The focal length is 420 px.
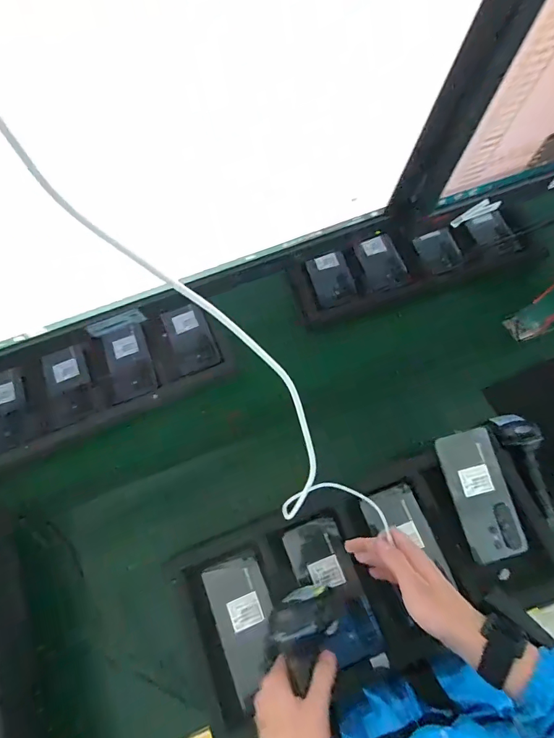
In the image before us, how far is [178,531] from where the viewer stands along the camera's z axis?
0.681 meters

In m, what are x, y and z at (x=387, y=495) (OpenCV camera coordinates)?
(0.156, 0.177, 0.596)

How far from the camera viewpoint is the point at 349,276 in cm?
83.3

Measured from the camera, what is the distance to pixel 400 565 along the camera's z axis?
452 mm

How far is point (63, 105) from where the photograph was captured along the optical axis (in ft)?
0.938

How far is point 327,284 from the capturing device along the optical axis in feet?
2.737

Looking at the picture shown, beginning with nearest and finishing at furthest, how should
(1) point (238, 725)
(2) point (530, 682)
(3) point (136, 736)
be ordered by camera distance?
(2) point (530, 682)
(1) point (238, 725)
(3) point (136, 736)

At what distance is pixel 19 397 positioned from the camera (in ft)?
2.479

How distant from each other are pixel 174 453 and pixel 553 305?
0.689 m

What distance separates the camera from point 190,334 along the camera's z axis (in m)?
0.781

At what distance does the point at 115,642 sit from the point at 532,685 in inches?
20.93

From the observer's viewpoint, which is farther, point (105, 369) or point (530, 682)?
point (105, 369)

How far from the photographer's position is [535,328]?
2.473 feet

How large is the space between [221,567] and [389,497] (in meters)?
0.250

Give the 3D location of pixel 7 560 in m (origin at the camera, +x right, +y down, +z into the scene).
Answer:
(-0.362, 0.255, 0.565)

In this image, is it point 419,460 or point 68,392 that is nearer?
point 419,460

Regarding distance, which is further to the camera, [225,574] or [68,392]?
[68,392]

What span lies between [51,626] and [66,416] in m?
0.326

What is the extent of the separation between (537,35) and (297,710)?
0.549 meters

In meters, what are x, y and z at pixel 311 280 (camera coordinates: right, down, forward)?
(0.069, -0.177, 0.824)

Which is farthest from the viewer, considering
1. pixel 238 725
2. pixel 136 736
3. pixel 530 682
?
pixel 136 736

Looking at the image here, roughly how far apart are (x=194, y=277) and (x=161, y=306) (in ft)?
1.695

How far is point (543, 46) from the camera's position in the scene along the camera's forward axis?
0.205 metres
